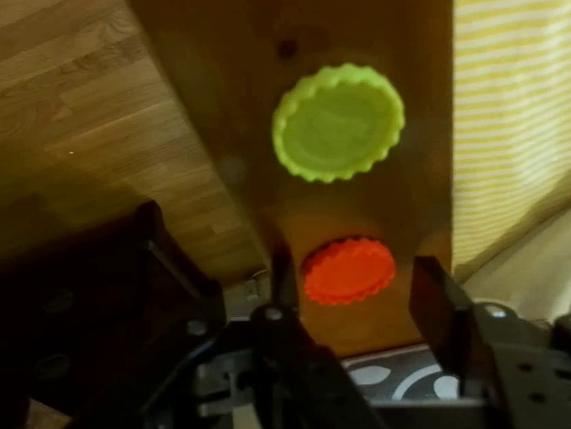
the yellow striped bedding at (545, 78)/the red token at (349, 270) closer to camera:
red token
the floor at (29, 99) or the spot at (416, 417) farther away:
floor at (29, 99)
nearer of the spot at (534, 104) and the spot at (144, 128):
spot at (534, 104)
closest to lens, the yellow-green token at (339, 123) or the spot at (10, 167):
yellow-green token at (339, 123)
